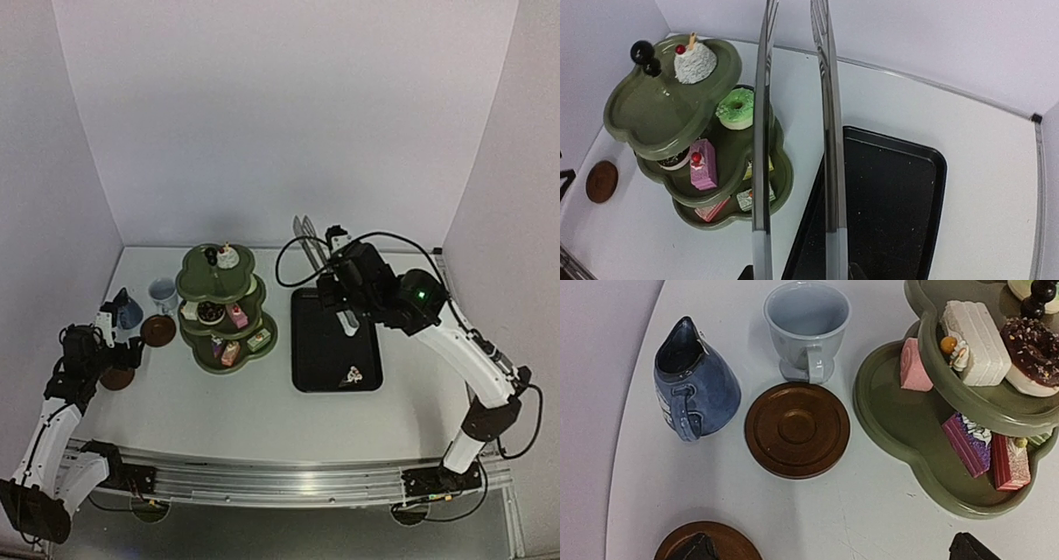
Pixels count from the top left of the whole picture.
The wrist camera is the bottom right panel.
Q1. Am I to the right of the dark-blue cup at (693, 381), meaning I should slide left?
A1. Yep.

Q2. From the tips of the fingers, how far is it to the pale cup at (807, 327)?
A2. 28.8 cm away.

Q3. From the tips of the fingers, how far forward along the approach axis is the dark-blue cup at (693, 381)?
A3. About 18.0 cm.

